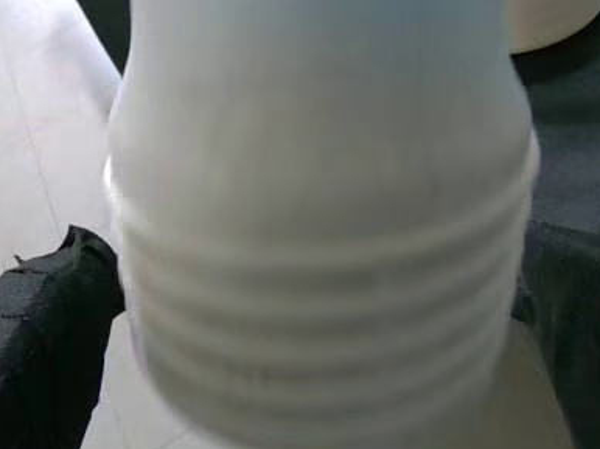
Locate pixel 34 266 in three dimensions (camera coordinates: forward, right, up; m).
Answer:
(0.083, -0.035, -0.006)

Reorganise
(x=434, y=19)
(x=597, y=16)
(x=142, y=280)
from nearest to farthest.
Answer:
1. (x=434, y=19)
2. (x=142, y=280)
3. (x=597, y=16)

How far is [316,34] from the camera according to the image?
2.41 inches

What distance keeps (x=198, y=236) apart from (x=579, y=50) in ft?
0.477

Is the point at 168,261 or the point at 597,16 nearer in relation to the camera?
the point at 168,261

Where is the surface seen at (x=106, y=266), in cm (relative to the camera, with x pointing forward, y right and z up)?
(8.9, -2.7, -0.6)

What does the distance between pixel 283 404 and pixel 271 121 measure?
3.6cm

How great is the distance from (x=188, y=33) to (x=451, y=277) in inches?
1.65

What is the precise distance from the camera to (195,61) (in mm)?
67

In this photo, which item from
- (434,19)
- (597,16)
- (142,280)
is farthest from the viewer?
(597,16)

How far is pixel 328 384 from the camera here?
7.7 centimetres

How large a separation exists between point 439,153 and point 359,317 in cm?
2.0

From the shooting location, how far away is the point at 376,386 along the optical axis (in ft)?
0.259

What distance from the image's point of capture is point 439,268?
7.6 centimetres

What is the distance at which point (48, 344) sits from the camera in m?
0.073

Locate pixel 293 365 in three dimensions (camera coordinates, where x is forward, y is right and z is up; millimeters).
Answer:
(76, -1, -17)

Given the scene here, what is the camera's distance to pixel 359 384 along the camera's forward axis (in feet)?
0.256

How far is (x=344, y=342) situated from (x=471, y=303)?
2.0 cm

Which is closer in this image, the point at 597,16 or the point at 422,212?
the point at 422,212

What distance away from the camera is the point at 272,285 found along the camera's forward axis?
7.1 cm

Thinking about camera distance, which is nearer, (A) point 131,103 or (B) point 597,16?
(A) point 131,103

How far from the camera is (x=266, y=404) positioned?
80 millimetres

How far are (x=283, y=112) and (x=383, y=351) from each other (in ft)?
0.103
